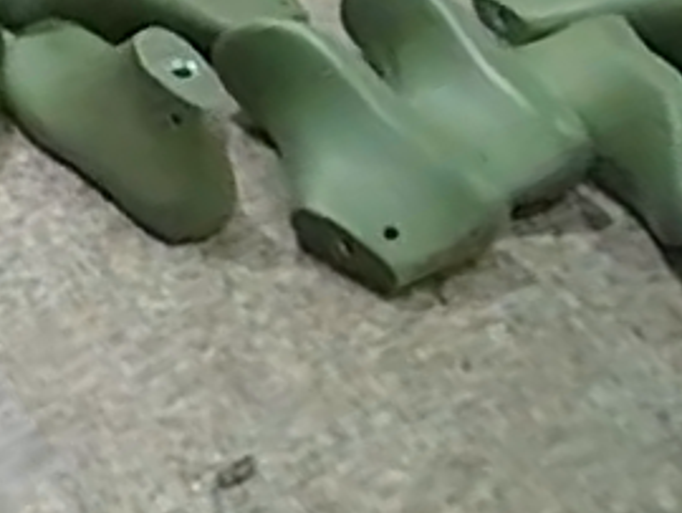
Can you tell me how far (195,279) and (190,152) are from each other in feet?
0.196

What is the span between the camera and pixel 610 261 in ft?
2.447

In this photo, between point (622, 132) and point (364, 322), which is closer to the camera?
point (364, 322)

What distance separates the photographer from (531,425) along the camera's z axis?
652 mm

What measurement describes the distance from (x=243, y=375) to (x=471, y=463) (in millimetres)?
103

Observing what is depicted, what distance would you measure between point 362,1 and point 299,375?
279 mm

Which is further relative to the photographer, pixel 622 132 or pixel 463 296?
pixel 622 132

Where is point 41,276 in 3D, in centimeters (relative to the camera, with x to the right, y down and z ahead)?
(-13.9, 1.0, 67.5)

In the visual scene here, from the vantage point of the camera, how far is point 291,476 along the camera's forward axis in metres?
0.603

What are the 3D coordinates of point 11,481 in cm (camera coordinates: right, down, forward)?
(-13.1, 9.0, 58.0)

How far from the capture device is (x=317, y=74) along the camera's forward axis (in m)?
0.751

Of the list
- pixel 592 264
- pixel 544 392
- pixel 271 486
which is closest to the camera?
pixel 271 486

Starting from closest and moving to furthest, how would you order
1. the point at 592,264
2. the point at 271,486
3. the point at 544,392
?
the point at 271,486 → the point at 544,392 → the point at 592,264

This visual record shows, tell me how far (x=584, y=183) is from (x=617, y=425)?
172 millimetres

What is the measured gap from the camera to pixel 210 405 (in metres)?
0.628

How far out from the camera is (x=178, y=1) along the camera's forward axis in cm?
81.3

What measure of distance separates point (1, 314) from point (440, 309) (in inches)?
7.97

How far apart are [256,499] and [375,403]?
0.081m

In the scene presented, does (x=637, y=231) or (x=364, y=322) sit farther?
(x=637, y=231)

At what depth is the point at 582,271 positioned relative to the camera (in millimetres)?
738

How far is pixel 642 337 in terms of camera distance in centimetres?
70.8

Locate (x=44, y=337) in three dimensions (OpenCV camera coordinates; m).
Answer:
(-0.132, 0.036, 0.646)

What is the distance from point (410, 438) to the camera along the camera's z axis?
0.631 metres
